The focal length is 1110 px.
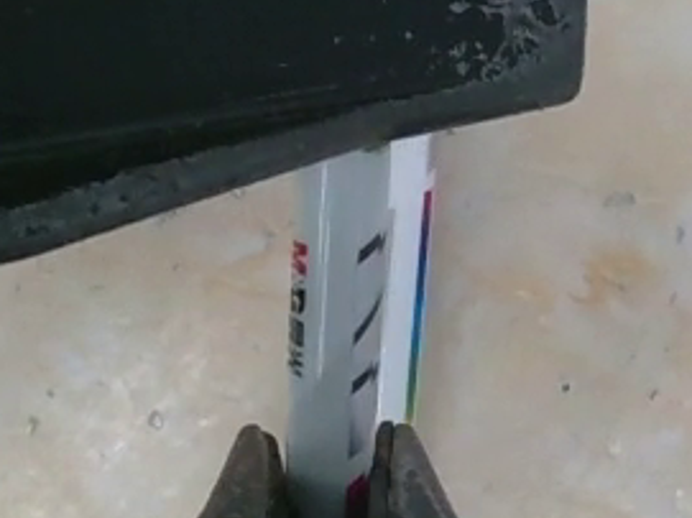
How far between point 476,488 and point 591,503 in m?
0.022

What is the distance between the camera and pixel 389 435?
138mm

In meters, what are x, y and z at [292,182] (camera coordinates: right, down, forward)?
(-0.010, -0.014, 0.206)

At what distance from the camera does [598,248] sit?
20.7cm

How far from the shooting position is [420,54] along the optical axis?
0.101 m

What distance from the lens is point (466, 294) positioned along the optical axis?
206mm

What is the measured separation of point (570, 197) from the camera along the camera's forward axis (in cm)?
20.8

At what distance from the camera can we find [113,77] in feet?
0.269

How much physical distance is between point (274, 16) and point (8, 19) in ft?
0.075

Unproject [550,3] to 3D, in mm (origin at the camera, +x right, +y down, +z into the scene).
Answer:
(20, -25, 110)

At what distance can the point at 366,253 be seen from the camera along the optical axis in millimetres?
139

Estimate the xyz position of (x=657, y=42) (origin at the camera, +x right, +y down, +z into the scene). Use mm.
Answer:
(59, -41, 209)

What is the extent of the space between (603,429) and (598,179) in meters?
0.047

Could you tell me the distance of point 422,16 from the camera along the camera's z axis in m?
0.100

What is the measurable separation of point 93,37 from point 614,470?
15.3 cm

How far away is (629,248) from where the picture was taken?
207 millimetres
